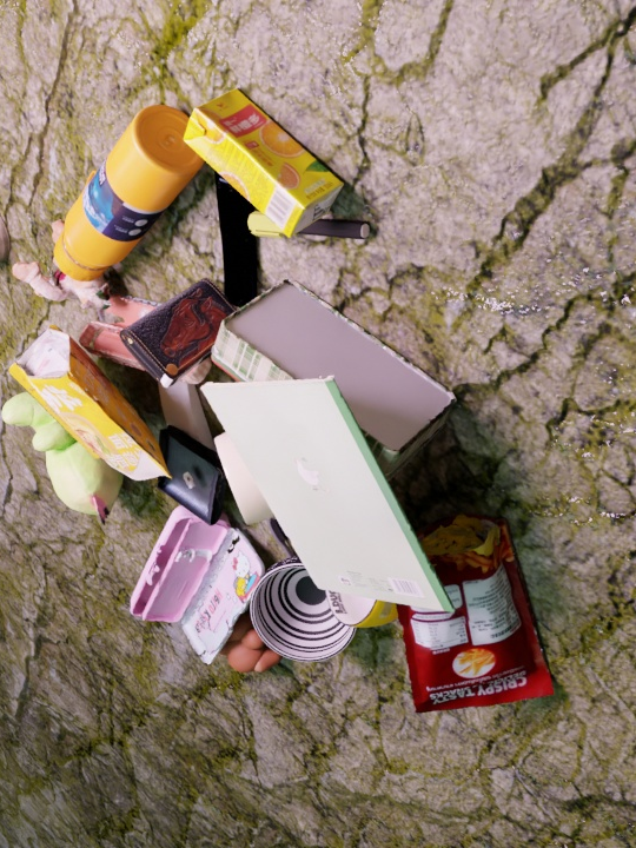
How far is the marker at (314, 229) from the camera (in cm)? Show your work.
Edges: (247, 223), (372, 233)
True span across the line of sight ≈ 11.2 cm
Span in the image = sqrt((372 - 247)^2 + (233 - 223)^2) = 125 px
Focal length ≈ 1080 px
Depth = focal length * true span / span in the image = 1080 * 11.2 / 125 = 96.8 cm
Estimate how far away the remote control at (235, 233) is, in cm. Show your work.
Edges: (229, 184), (239, 307)
True span across the line of sight ≈ 11.9 cm
Span in the image = sqrt((239 - 229)^2 + (307 - 184)^2) = 123 px
Depth = focal length * true span / span in the image = 1080 * 11.9 / 123 = 104.5 cm
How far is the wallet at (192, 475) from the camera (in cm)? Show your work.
Edges: (167, 426), (213, 524)
True span across the line of sight ≈ 12.5 cm
Span in the image = sqrt((213 - 167)^2 + (524 - 426)^2) = 108 px
Depth = focal length * true span / span in the image = 1080 * 12.5 / 108 = 125.0 cm
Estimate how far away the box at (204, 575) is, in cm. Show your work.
Edges: (225, 519), (169, 623)
True span across the line of sight ≈ 14.7 cm
Span in the image = sqrt((225 - 169)^2 + (623 - 519)^2) = 118 px
Depth = focal length * true span / span in the image = 1080 * 14.7 / 118 = 134.5 cm
